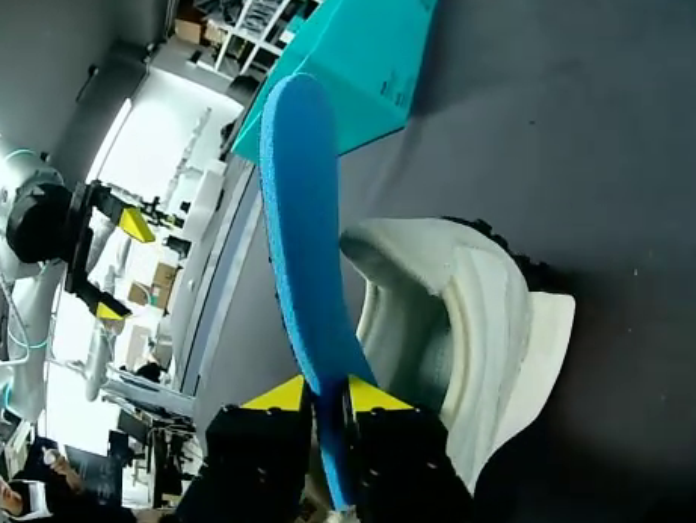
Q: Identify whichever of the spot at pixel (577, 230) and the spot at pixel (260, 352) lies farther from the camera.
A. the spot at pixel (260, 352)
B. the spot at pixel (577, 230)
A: A. the spot at pixel (260, 352)
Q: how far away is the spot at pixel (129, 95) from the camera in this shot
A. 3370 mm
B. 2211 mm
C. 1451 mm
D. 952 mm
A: A. 3370 mm
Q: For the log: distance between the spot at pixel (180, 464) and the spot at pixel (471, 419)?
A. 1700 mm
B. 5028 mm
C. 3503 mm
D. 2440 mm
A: B. 5028 mm
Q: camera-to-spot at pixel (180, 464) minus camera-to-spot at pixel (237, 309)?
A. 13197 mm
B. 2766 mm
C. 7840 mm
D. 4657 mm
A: B. 2766 mm
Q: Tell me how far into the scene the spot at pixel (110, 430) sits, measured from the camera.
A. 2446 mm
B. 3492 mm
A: B. 3492 mm
